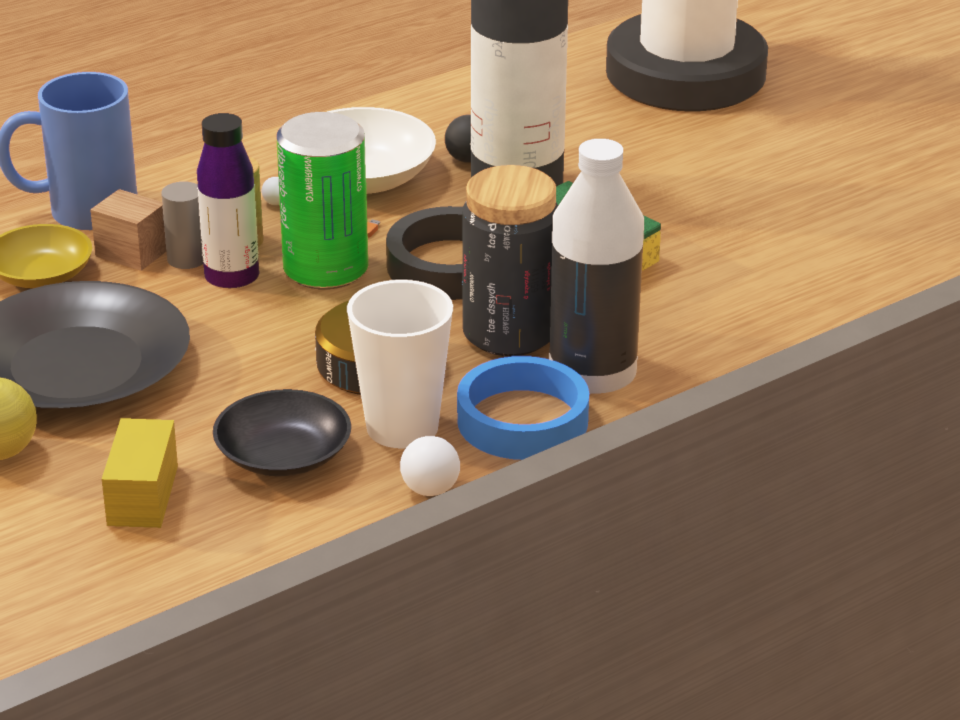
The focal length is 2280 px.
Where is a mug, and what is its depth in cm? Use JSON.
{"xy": [78, 144], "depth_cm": 176.9}
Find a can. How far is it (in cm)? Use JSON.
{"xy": [323, 199], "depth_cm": 169.1}
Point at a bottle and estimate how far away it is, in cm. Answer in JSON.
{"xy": [227, 204], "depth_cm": 170.0}
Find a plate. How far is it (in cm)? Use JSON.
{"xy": [88, 341], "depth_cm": 167.1}
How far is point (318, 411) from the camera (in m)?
1.582
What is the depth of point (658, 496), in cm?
125.7
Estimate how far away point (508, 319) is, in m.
1.639
